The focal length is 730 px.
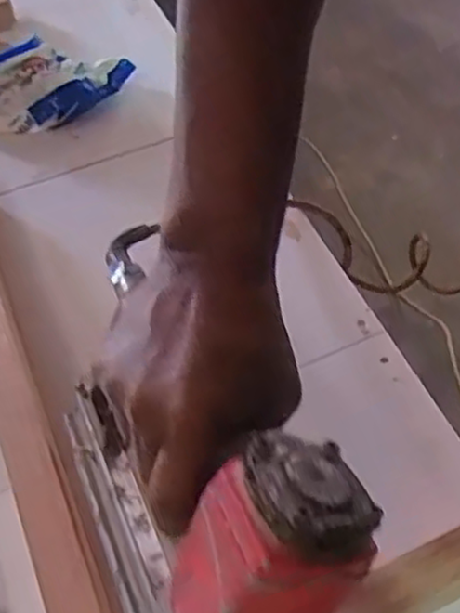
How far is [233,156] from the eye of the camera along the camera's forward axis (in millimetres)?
354

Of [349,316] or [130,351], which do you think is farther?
[349,316]

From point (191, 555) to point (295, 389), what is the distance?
0.09m

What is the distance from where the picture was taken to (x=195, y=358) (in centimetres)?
32.1

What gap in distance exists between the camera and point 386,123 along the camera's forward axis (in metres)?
1.91

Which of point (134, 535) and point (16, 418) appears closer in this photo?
point (134, 535)

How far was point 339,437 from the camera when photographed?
0.51 m

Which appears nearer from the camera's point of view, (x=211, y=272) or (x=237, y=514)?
(x=237, y=514)

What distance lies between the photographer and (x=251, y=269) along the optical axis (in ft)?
1.14

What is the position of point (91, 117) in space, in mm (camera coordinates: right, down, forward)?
(-141, -193, 766)

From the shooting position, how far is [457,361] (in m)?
1.33

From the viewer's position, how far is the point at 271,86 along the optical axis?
14.20 inches

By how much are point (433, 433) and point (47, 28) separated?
2.228ft

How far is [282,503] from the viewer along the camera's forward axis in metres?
0.27

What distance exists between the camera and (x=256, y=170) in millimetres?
355

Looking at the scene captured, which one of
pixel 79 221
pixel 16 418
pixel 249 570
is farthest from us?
pixel 79 221

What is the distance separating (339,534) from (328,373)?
27.9 cm

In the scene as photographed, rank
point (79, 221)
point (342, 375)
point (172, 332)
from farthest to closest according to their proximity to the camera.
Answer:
point (79, 221)
point (342, 375)
point (172, 332)

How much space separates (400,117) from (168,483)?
5.828 feet

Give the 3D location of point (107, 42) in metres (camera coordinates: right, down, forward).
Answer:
(-0.148, -0.321, 0.915)

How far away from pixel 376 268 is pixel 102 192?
96.7 cm

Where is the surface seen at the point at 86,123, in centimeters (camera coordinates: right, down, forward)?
(-14.4, -18.5, 76.0)

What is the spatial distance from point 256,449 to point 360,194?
159.5cm
